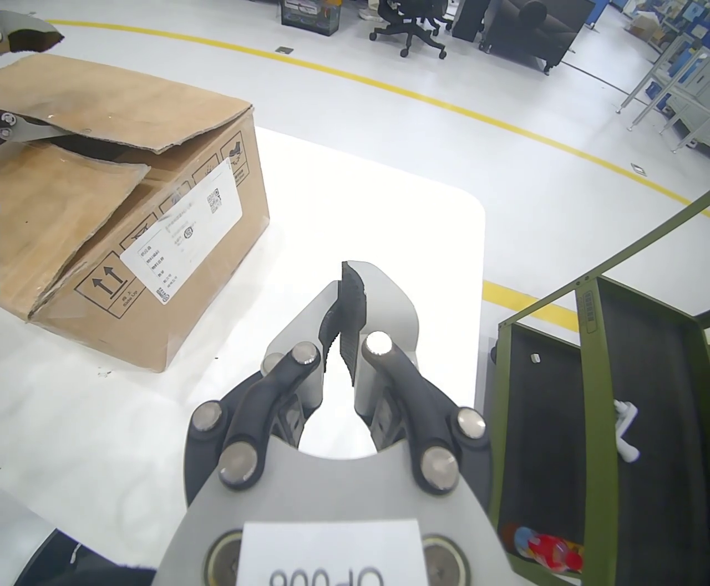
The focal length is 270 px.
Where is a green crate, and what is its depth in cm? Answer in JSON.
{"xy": [597, 423], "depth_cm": 46.5}
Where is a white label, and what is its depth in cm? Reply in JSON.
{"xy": [183, 230], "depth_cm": 22.8}
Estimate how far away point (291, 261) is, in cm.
36.2
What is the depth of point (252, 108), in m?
0.251
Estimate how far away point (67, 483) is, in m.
0.222
